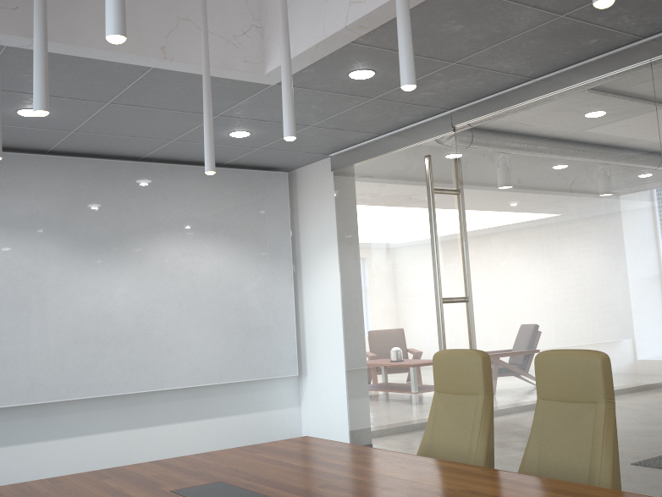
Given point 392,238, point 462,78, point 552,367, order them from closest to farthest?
1. point 552,367
2. point 462,78
3. point 392,238

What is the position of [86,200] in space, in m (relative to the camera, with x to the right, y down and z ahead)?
(-2.54, -0.50, 7.77)

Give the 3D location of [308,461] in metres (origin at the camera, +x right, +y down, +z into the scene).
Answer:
(-0.12, 1.12, 3.99)

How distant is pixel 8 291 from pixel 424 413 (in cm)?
421

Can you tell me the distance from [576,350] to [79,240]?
5.45m

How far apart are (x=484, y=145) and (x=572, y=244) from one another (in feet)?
4.23

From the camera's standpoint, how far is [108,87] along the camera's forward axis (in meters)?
5.76

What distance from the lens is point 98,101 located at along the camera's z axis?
239 inches

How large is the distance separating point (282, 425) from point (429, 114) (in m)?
4.19

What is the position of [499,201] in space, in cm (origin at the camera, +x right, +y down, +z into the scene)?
(148, -42, 658)

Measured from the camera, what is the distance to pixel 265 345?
28.9 ft

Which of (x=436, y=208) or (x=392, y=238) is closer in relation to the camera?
(x=436, y=208)

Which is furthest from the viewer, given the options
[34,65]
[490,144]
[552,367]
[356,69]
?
[490,144]

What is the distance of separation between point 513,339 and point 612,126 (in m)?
1.95

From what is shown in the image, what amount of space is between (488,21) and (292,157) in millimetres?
4110

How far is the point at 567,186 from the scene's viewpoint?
600cm

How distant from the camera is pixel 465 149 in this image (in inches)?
273

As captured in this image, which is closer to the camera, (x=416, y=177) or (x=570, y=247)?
(x=570, y=247)

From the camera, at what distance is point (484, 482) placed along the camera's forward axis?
3.30 meters

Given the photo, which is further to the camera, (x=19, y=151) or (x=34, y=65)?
(x=19, y=151)

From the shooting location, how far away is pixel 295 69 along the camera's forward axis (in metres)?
5.55

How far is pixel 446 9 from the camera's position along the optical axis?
15.3 ft

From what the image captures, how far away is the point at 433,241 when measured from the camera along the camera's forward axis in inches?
275
